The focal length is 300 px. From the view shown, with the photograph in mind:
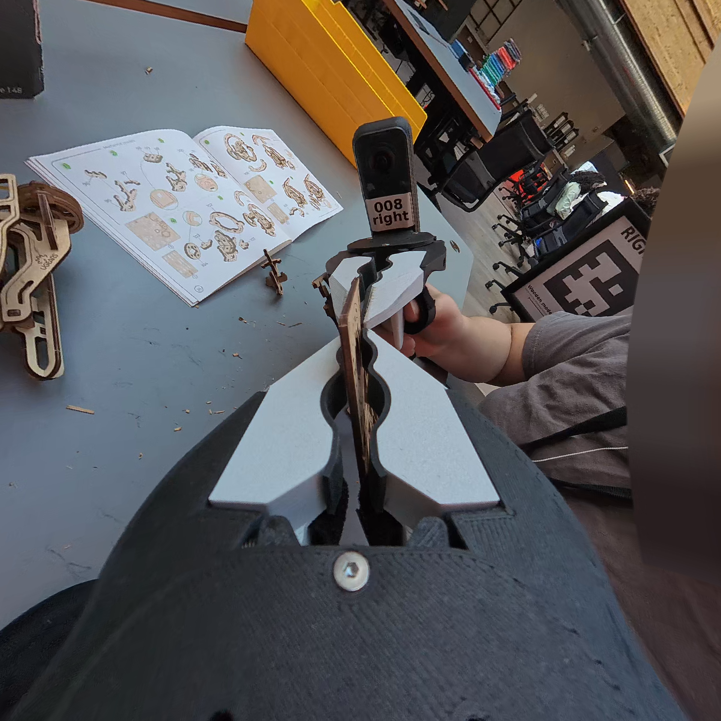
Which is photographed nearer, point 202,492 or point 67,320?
point 202,492

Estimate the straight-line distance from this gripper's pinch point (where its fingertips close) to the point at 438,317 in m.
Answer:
0.14

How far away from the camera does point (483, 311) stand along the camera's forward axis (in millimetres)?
2663

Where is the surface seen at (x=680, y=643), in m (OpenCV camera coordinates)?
(0.216, 0.191, 0.204)

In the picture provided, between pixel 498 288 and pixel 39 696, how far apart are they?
3572 millimetres

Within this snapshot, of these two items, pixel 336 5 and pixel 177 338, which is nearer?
pixel 177 338

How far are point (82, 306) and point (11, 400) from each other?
0.224 ft

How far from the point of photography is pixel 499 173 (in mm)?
2217

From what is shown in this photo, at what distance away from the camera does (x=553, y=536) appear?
58 mm

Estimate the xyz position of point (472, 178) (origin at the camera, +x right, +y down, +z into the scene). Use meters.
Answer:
(0.830, -1.347, 2.239)

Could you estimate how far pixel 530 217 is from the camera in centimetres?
390.2

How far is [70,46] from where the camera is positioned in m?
0.27

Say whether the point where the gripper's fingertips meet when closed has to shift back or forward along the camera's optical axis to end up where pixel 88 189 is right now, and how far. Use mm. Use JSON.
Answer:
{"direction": "forward", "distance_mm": 74}

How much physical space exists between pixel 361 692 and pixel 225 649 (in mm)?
19

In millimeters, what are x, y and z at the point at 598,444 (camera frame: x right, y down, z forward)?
(233, 82, 296)

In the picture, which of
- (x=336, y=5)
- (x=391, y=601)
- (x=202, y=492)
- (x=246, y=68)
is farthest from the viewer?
(x=336, y=5)

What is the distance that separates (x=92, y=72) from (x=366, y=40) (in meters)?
0.52

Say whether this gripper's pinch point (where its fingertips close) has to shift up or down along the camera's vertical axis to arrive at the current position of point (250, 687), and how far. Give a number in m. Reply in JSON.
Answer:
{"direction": "down", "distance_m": 0.057}

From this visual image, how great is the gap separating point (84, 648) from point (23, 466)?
0.550 ft

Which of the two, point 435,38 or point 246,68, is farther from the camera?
point 435,38

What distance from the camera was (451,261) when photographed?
2.107ft

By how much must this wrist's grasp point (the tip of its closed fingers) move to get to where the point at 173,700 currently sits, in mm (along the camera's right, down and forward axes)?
(-23, 57, -115)

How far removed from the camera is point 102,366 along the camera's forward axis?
190 mm

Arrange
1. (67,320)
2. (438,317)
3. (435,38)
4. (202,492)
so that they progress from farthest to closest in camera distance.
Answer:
(435,38), (438,317), (67,320), (202,492)

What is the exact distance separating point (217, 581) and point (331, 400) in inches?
2.21

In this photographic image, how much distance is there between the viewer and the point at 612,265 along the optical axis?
673mm

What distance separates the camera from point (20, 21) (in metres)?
0.20
